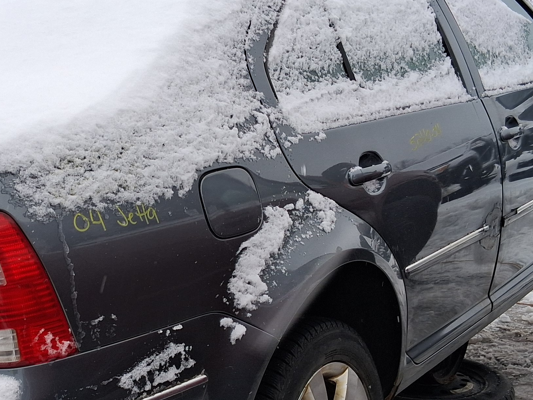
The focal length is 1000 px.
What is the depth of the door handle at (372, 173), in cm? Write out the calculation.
Endpoints: (346, 178), (391, 169)
Actual size ≈ 9.4 cm
Size in the image = sqrt((391 - 346)^2 + (178 - 169)^2) = 46 px
Depth = focal length * actual size / size in the image = 1000 * 9.4 / 46 = 204.3 cm
